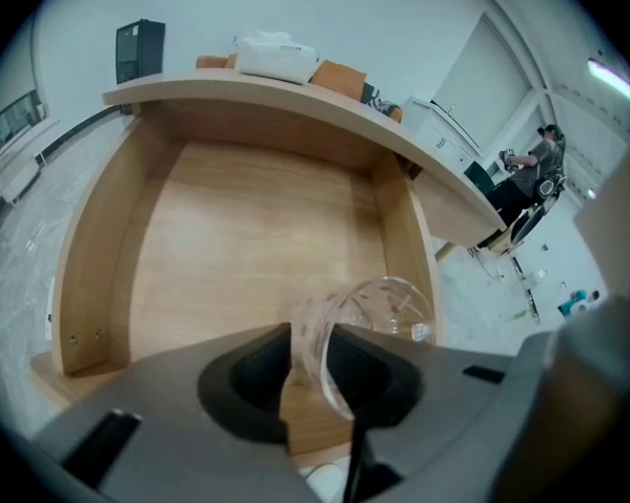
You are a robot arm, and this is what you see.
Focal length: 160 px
1. Which one is farther, camera-wise: point [258, 272] or point [362, 139]?
[A] point [362, 139] [B] point [258, 272]
[A]
2. Estimate, in the real 3D scene, the distance from point [348, 126] to point [334, 129].
[A] 25.5cm [B] 14.9cm [C] 8.7cm [D] 5.1cm
[C]
3. How far is point [266, 206] from where the picture was taken?
[A] 17.2cm [B] 6.9cm [C] 4.3cm [D] 10.9cm
[A]
4. checking depth order, point [334, 129] or point [234, 230] nearer the camera?
[A] point [234, 230] [B] point [334, 129]
[A]
5. Of point [348, 126] and point [238, 315], which has the smaller depth?
[A] point [348, 126] [B] point [238, 315]
[A]
6. Not the pixel distance, the real one: how far is point [362, 139] from point [258, 272]?
[A] 15.3cm [B] 10.8cm [C] 21.8cm
[C]
7. what's the real distance point [234, 230] to point [238, 315]
[A] 3.2cm [B] 8.4cm [C] 5.2cm
[B]
